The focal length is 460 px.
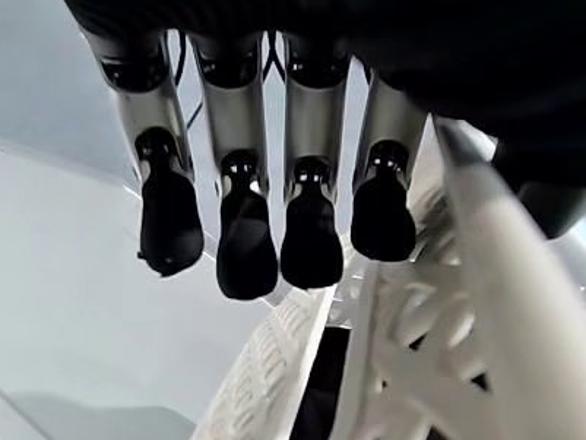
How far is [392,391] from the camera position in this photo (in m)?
0.081

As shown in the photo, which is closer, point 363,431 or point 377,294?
point 363,431

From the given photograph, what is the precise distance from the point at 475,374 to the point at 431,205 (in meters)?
0.064

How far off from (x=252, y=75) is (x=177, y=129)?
2.4 cm

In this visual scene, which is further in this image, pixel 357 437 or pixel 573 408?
pixel 357 437

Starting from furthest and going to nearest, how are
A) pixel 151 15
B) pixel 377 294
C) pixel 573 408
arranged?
1. pixel 377 294
2. pixel 151 15
3. pixel 573 408

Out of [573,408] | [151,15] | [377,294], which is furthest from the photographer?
[377,294]

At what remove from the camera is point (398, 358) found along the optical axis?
3.43 inches

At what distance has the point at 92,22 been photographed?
7.5 centimetres

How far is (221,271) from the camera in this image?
0.112 meters

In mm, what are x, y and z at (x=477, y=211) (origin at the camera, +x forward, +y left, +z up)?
(74, -29, 1)

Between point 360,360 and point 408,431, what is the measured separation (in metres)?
0.025

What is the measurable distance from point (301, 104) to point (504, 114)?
5.2cm

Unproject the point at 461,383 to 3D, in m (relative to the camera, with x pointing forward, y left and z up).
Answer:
(0.070, -0.027, -0.026)

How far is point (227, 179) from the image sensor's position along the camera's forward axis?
0.125m

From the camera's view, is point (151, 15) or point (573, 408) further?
point (151, 15)

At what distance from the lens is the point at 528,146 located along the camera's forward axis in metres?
0.069

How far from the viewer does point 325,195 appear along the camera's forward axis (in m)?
0.113

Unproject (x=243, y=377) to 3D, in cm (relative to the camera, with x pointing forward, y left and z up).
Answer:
(15.1, 1.7, -5.4)

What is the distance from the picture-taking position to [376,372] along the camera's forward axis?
90 mm

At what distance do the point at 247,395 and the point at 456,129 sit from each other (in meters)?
0.096

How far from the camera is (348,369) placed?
9.6cm

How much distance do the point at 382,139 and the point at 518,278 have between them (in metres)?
0.052
